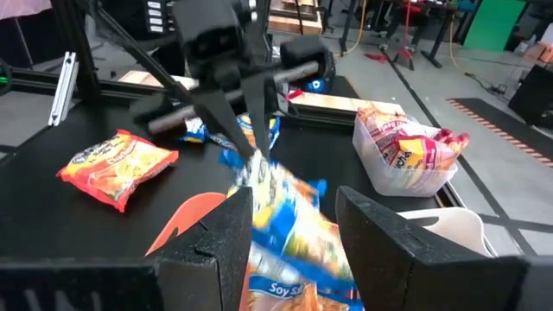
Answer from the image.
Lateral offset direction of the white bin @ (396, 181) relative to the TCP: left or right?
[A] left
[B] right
B
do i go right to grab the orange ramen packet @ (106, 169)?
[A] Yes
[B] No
B
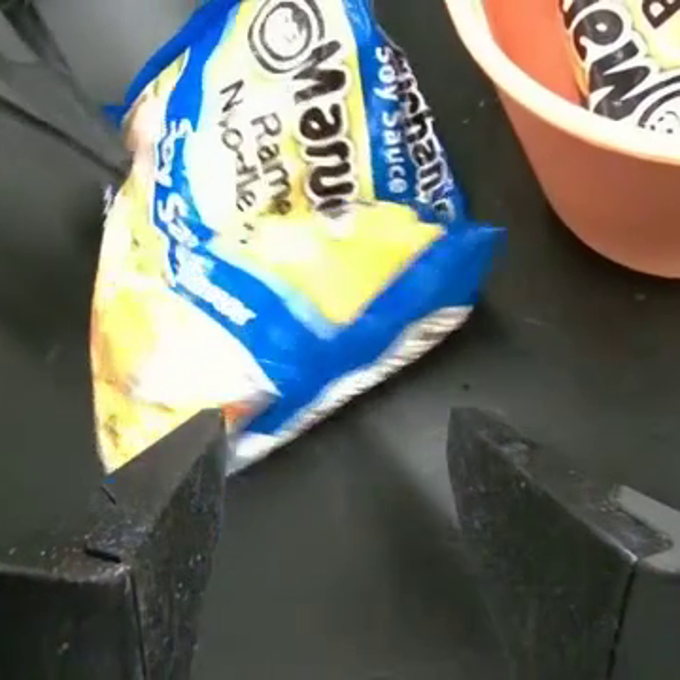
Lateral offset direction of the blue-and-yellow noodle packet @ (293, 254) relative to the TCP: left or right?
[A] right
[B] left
B
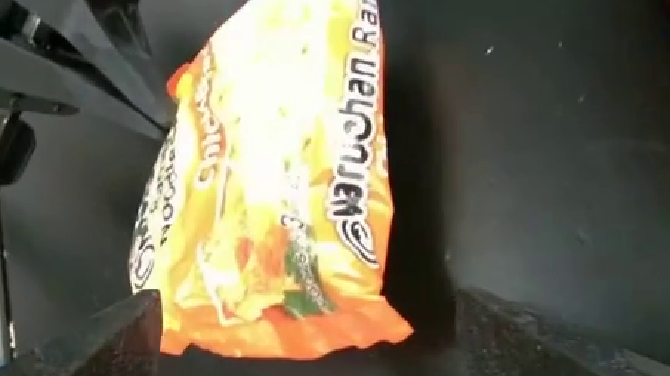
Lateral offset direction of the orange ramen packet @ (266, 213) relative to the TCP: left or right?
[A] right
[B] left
B
